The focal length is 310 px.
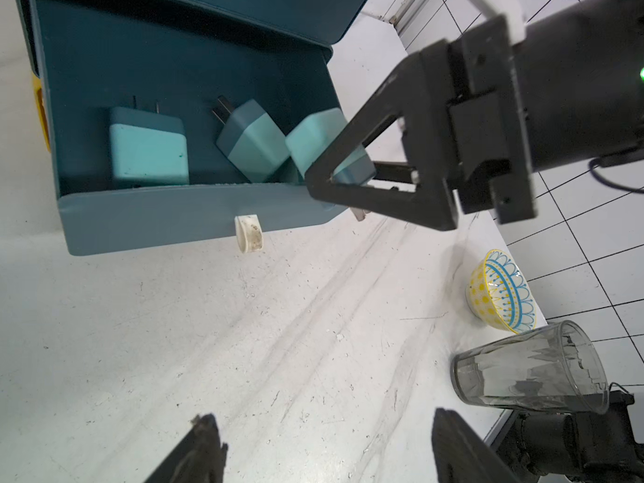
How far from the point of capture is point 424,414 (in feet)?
1.183

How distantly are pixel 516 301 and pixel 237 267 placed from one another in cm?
42.6

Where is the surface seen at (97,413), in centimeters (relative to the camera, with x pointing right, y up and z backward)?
(-14.8, -10.7, -20.5)

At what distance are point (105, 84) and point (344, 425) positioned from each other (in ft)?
1.016

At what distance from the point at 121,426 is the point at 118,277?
0.098 metres

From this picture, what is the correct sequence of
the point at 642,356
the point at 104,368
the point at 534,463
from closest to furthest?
the point at 104,368, the point at 534,463, the point at 642,356

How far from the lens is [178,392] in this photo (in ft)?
0.768

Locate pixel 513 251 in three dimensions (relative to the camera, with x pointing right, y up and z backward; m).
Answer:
(0.411, -0.021, -0.680)

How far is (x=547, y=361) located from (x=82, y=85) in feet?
1.402

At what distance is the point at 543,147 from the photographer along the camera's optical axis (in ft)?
0.380

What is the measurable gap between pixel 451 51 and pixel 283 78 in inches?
6.31

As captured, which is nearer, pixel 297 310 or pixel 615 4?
pixel 615 4

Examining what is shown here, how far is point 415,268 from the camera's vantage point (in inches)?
17.61

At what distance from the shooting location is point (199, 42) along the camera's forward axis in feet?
0.695

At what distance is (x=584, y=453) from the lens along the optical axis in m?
0.344

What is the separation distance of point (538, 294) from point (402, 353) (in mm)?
457

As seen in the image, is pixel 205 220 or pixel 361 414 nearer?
pixel 205 220

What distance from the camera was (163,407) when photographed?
0.742 feet

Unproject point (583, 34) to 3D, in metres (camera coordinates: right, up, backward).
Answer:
(0.087, 0.065, -0.106)

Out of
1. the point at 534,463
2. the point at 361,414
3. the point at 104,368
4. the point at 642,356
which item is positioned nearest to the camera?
the point at 104,368

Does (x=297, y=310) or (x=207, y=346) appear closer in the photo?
(x=207, y=346)

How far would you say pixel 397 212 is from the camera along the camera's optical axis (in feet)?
0.457

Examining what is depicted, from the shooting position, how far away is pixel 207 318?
0.266 metres
